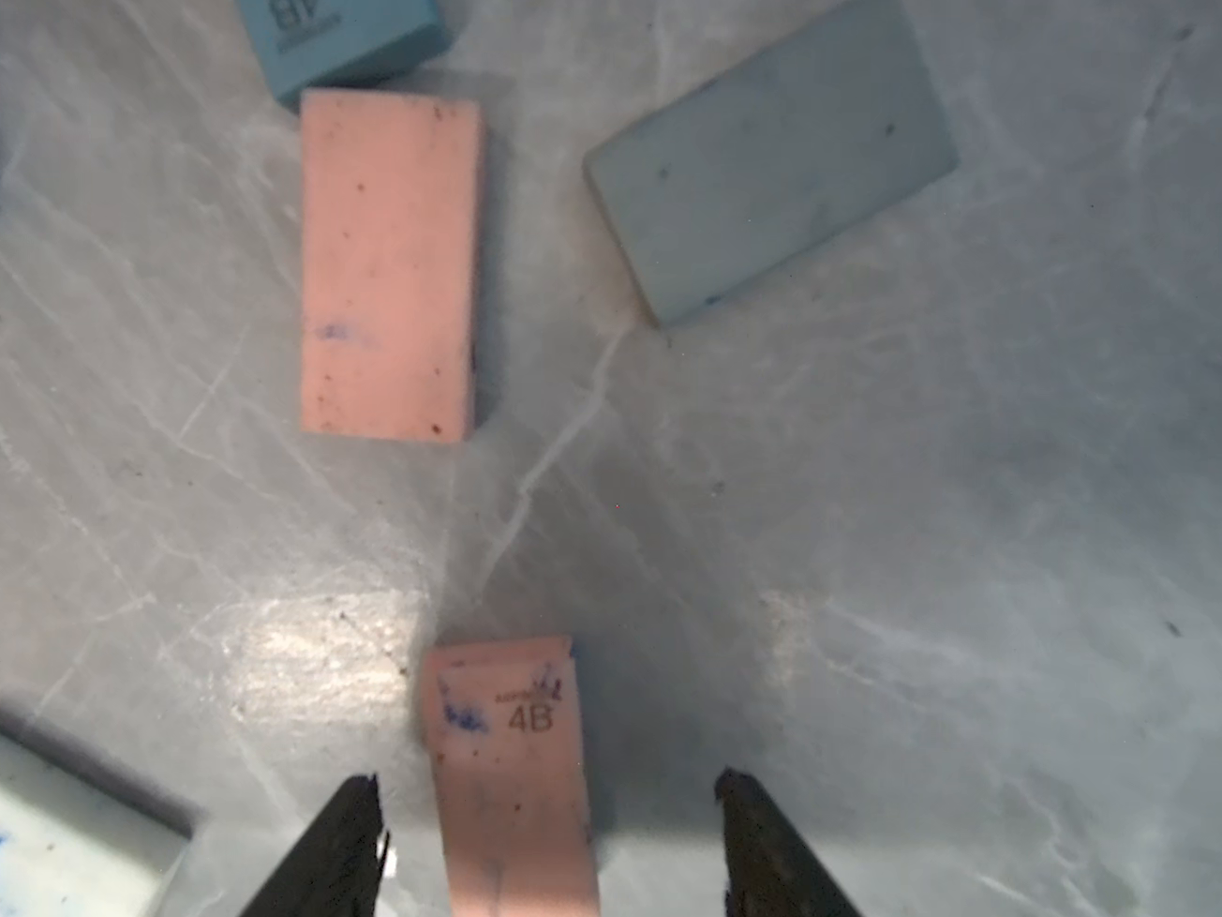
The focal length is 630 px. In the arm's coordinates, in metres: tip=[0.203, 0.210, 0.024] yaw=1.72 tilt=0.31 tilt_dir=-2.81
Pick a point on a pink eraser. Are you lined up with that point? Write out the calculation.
Pink eraser: at (517, 809)
Spot straight below the gripper: (557, 785)
Gap right in the image ≈ -0.006 m
Gap up in the image ≈ -0.004 m
Image right, in the arm's axes = (cos(yaw), sin(yaw)) = (cos(1.72), sin(1.72)) = (-0.149, 0.989)
Image up, in the arm's axes = (-sin(yaw), cos(yaw)) = (-0.989, -0.149)
Move = gap right × image right + gap up × image up = -0.006 × (-0.149, 0.989) + (-0.004) × (-0.989, -0.149) = (0.005, -0.005) m
Goal = tip + move = (0.203, 0.210) + (0.005, -0.005) = (0.208, 0.205) m
Length of the move = √(0.005² + (-0.005)²) = 0.007 m
Lined up (within 0.02 m)? 0.007 < 0.02, so yes
